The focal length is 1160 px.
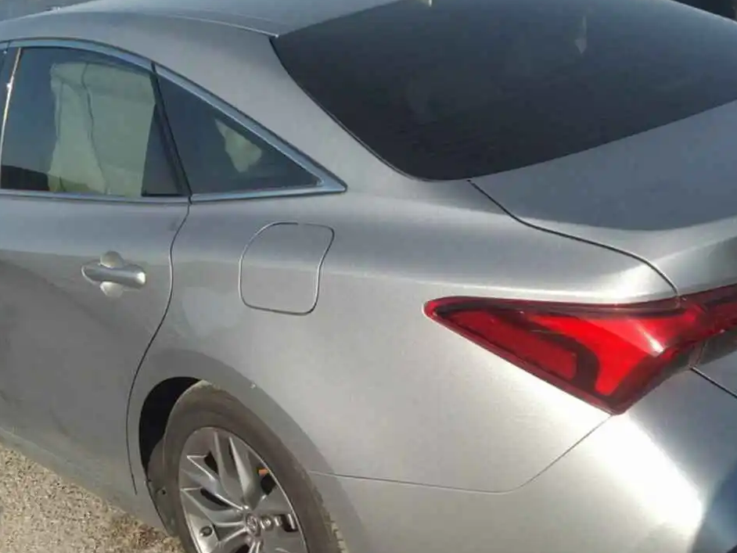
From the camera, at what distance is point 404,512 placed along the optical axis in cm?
226

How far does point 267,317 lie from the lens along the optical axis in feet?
8.10

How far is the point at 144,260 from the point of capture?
2822mm

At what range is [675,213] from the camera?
2.10 meters

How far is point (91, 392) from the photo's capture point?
3107 millimetres

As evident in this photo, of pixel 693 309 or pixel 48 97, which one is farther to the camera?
pixel 48 97

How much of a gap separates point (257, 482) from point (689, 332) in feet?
3.79

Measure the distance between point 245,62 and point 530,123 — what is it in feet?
2.30

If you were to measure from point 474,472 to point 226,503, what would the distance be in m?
0.90

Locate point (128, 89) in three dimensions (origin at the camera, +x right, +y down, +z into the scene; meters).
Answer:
(-0.63, -0.49, 3.08)

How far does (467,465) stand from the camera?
2131 millimetres

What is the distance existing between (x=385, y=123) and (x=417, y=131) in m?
0.08

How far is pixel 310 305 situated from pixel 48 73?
4.73 ft

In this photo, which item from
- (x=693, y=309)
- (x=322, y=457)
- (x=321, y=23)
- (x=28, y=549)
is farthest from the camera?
(x=28, y=549)

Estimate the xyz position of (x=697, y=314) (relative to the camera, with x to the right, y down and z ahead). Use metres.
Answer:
(0.57, 0.06, 1.99)

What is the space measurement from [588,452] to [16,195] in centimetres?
208

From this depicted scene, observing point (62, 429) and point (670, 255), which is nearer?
point (670, 255)

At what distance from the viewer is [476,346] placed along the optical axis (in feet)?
6.91

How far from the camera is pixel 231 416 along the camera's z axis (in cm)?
263

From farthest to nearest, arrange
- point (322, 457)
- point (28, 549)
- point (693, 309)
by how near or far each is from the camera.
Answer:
point (28, 549)
point (322, 457)
point (693, 309)

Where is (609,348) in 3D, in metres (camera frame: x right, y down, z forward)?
(0.42, 0.12, 2.00)

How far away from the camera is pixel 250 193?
8.73 feet

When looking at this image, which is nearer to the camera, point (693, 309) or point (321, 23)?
point (693, 309)
